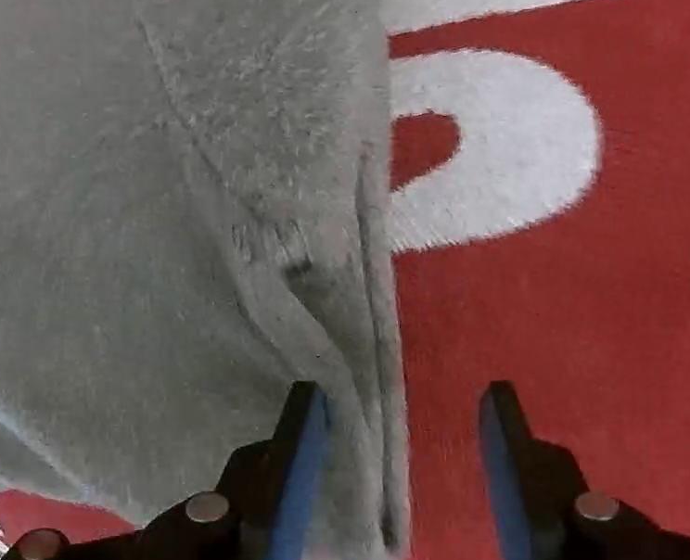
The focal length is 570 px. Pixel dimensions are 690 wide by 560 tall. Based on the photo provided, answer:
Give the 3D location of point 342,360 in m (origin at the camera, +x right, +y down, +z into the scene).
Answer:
(-0.001, 0.019, 0.131)

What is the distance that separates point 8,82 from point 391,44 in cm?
13.4

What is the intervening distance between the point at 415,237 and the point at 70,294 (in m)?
0.100

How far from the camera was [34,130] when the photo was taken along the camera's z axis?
0.514ft

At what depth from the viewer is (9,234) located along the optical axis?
0.163m

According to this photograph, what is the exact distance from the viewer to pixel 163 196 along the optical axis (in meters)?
0.135

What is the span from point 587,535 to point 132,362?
0.121 m

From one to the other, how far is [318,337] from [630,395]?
0.253 feet

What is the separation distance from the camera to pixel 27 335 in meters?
0.161

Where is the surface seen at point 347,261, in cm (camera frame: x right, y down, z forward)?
(0.0, -0.4, 12.7)

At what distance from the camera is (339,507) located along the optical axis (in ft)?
0.433

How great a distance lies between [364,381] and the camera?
0.132 meters

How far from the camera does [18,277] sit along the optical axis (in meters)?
0.161

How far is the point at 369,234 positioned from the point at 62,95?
10.4cm

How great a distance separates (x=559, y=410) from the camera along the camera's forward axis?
0.133 metres

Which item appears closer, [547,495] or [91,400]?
[547,495]

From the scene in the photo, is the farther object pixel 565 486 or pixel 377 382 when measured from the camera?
pixel 377 382

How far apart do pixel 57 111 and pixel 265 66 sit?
0.252 ft

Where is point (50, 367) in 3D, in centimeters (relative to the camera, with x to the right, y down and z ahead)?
(-9.1, 2.8, 15.8)

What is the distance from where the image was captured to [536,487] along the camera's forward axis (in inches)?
3.26
